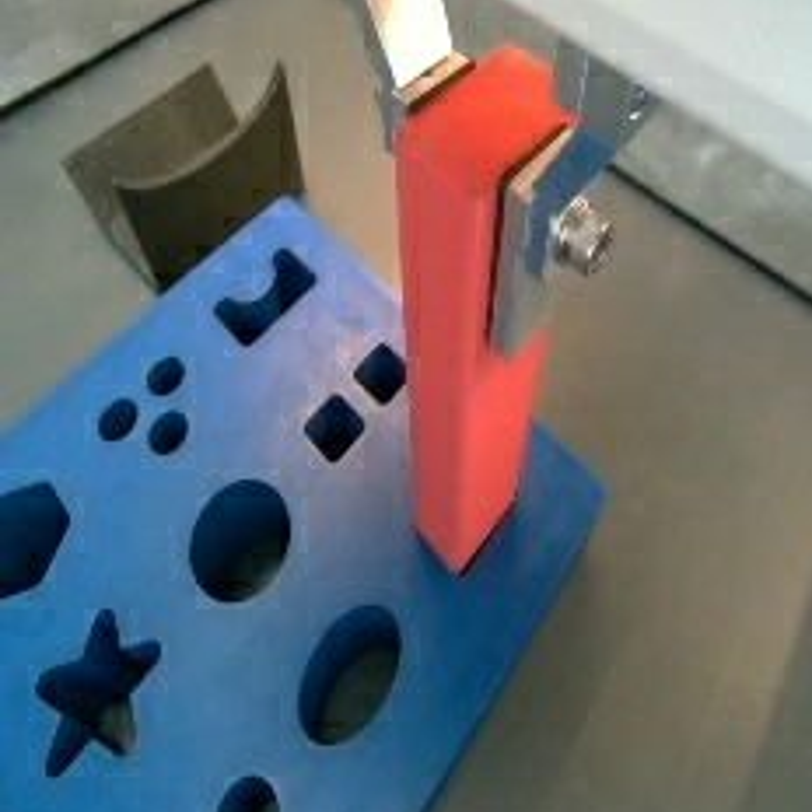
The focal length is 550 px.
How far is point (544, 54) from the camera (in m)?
0.444
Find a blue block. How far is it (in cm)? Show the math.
Position in the image: (208, 523)
Edge pixels: (32, 410), (441, 783)
Apparent size = √((441 − 32)² + (783 − 410)²) = 554 px
True size ≈ 23.1 cm
Depth = focal length × true size ÷ apparent size = 550 × 23.1 ÷ 554 = 22.9 cm
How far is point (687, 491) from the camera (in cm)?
30.3
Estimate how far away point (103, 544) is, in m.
0.234
